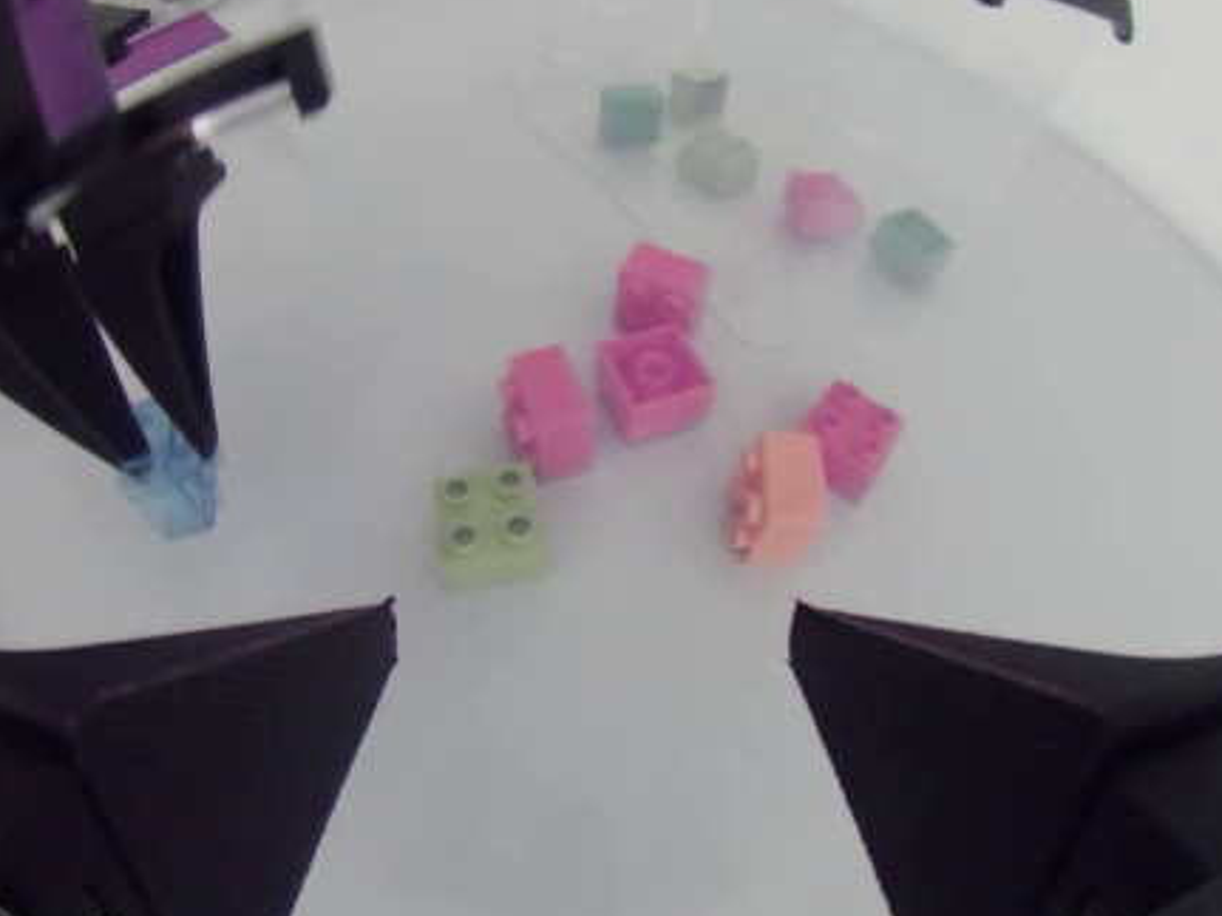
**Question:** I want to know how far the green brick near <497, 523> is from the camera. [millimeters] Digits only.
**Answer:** 186

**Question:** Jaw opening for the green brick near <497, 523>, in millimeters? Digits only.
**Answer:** 29

